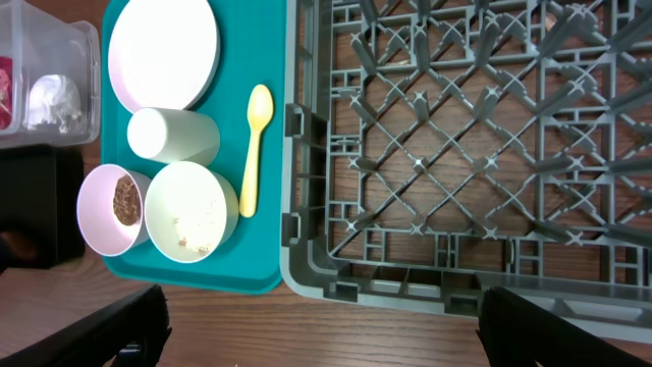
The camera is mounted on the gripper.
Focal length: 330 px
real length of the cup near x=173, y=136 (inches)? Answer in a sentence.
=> At full length, the cup near x=173, y=136 measures close to 4.0 in.
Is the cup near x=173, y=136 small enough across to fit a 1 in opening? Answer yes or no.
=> no
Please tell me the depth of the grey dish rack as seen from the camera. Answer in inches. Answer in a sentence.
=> The camera sees the grey dish rack at a depth of 11.1 in.
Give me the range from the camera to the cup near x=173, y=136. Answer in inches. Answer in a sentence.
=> The distance between the camera and the cup near x=173, y=136 comes out to 14.3 in.
